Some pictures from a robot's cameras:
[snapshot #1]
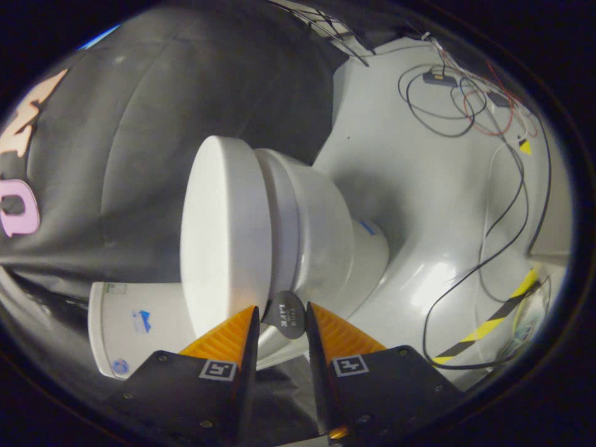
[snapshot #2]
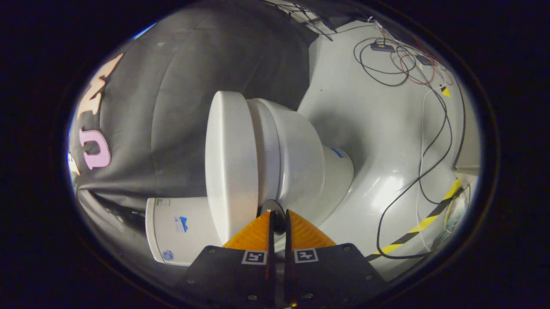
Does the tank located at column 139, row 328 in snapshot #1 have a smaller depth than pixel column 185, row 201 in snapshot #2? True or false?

true

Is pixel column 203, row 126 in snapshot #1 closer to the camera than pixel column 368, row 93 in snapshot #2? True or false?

false

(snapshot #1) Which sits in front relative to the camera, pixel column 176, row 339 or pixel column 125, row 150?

pixel column 176, row 339

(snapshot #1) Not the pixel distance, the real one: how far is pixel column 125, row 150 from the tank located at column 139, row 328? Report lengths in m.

0.550 m

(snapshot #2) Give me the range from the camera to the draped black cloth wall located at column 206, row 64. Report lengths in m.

0.375 m

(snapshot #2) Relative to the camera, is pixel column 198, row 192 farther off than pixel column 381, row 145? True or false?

true

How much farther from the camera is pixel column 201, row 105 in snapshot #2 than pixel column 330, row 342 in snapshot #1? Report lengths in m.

0.403 m

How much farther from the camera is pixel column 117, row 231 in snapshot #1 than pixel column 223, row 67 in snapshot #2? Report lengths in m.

0.094 m

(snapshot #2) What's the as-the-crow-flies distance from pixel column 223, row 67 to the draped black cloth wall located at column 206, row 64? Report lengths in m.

0.075 m

